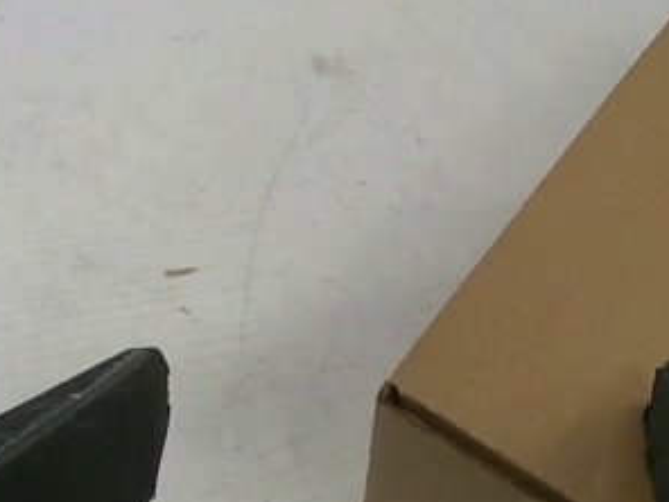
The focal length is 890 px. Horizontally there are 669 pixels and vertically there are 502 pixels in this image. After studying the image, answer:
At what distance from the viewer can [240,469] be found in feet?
1.088

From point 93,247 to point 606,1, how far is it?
30.4cm

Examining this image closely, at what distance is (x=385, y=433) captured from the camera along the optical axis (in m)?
0.160

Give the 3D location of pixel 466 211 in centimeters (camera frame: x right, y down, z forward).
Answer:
(6.0, -1.8, 40.0)

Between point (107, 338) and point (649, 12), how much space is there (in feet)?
1.106

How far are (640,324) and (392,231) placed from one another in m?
0.237

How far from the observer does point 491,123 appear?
0.427 meters

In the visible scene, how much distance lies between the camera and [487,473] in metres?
0.146

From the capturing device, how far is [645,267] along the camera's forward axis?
16.3cm

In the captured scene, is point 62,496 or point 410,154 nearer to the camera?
point 62,496

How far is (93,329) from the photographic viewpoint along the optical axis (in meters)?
0.351

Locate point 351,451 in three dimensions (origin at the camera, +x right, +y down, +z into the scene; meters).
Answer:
(0.007, 0.077, 0.340)

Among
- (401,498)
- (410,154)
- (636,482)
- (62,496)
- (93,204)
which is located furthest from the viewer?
(410,154)

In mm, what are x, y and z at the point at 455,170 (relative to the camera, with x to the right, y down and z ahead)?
(57, -37, 411)

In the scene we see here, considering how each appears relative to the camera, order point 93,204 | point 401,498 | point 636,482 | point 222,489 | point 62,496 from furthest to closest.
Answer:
point 93,204, point 222,489, point 401,498, point 636,482, point 62,496

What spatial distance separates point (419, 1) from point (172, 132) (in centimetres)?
15.0

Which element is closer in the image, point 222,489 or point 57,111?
point 222,489

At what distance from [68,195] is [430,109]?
0.168 meters

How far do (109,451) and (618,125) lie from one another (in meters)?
0.120

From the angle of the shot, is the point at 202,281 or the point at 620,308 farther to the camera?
the point at 202,281

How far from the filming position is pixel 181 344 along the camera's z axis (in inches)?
13.86

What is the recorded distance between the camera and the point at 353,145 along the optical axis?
0.409m

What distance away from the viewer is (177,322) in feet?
1.168
